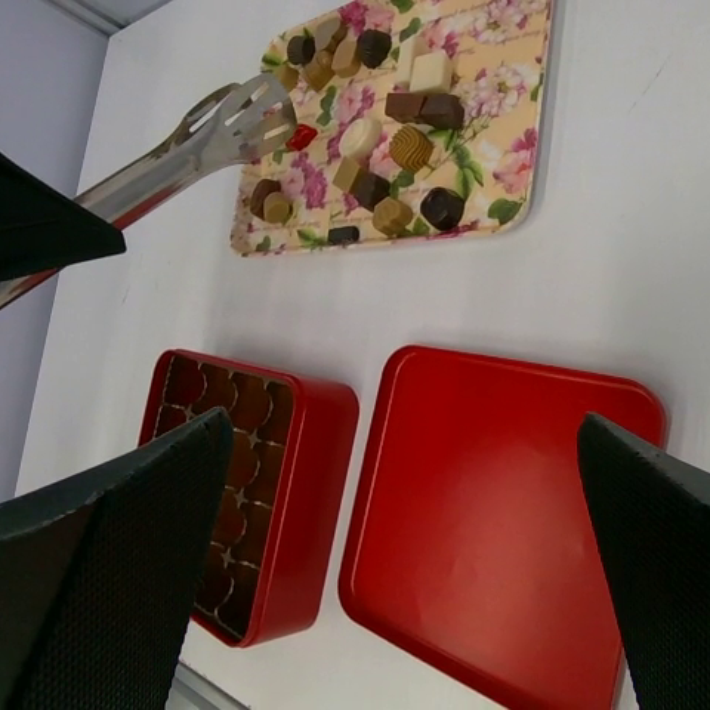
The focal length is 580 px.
**Question:** So in this frame, is the gripper off to the left or the right of the red box at (315, 429)?
(A) left
(B) right
**Answer:** (B) right

**Question:** Which is it in the photo: is the red box at (315, 429) up or down from the floral tray at (512, 141)?
(A) up
(B) down
**Answer:** (B) down

**Question:** To get the floral tray at (512, 141) to the horizontal middle of the wrist-camera image, which way does it need to be moved sideways?
(A) right
(B) left
**Answer:** (B) left

**Question:** Can you tell me whether moving the gripper 0.6 metres forward would bring its fingertips beyond the floral tray at (512, 141)?
(A) Yes
(B) No
**Answer:** (A) Yes

**Question:** In the image, should the red box at (315, 429) move up or down to reach the chocolate at (411, 148)?
(A) down
(B) up
**Answer:** (B) up

